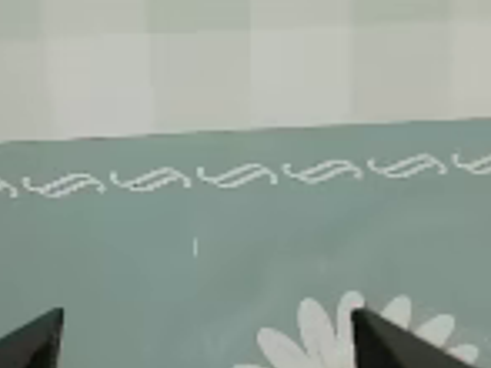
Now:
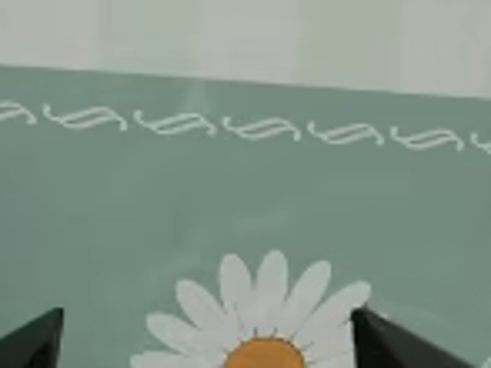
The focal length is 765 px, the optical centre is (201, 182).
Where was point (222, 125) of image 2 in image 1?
[283, 172]
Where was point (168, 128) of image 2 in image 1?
[231, 181]
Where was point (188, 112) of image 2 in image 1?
[249, 163]
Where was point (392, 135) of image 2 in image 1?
[454, 162]
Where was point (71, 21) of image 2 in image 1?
[129, 91]
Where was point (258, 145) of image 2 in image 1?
[321, 188]
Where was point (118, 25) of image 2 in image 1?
[172, 89]
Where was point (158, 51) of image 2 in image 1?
[213, 109]
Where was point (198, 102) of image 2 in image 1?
[258, 152]
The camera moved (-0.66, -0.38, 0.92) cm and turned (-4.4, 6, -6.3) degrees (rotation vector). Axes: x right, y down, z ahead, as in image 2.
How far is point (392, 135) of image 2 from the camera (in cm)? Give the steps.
Match in image 1: (454, 162)
Lens distortion: small
Corrected for the turn = (454, 162) rotated by (4.4, -6, 6.3) degrees = (372, 127)
Parallax in x = 372 - 392 = -20 px
Pixels from centre = 372 - 201 = 171 px
Depth = (focal length · move right - pixels from centre · move ahead) / parallax = (765 · (-0.66) - 171 · 0.92) / (-20) = (-504.9 - 157.32) / (-20) = -662.22 / (-20) = 33.1 cm
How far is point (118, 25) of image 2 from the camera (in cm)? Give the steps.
Match in image 1: (172, 89)
Lens distortion: small
Corrected for the turn = (172, 89) rotated by (4.4, -6, 6.3) degrees = (104, 21)
Parallax in x = 104 - 118 = -14 px
Pixels from centre = 104 - 201 = -97 px
Depth = (focal length · move right - pixels from centre · move ahead) / parallax = (765 · (-0.66) - (-97) · 0.92) / (-14) = (-504.9 - (-89.24)) / (-14) = -415.66 / (-14) = 29.7 cm
